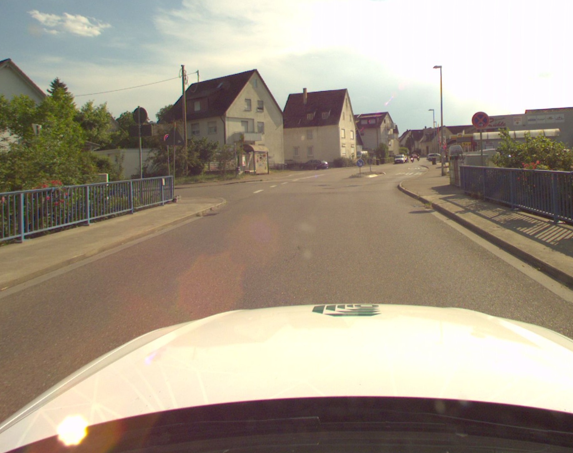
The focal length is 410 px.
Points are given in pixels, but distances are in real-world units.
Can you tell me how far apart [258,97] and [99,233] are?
1619 inches

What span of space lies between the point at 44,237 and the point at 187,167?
25.4m

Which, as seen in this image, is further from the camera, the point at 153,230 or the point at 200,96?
the point at 200,96

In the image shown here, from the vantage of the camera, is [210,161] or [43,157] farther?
[210,161]

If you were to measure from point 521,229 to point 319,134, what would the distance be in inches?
2264

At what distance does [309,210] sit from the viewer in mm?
11536

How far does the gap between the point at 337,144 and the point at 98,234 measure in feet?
180

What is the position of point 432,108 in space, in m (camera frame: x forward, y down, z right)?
(55.53, -16.83, 21.52)

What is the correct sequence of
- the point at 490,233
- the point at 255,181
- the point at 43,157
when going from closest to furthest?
the point at 490,233, the point at 43,157, the point at 255,181

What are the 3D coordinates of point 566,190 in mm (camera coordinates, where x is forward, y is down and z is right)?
(6816, -591, 5111)

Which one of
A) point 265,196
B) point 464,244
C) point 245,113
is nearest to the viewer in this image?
point 464,244

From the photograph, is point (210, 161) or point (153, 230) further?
point (210, 161)

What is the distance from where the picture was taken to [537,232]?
6.48 meters

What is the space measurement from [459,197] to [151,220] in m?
8.93

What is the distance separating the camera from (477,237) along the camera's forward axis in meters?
7.03

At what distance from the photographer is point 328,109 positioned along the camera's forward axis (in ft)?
203

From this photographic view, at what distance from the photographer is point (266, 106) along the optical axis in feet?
160

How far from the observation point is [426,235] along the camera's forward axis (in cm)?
733

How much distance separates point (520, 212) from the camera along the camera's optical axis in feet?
28.2

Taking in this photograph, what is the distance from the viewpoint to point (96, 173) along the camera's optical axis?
16.4 m

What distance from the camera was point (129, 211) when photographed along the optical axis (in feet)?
42.8

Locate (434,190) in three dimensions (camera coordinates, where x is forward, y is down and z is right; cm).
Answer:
(1481, -128, 566)

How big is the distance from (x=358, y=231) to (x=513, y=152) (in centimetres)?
666
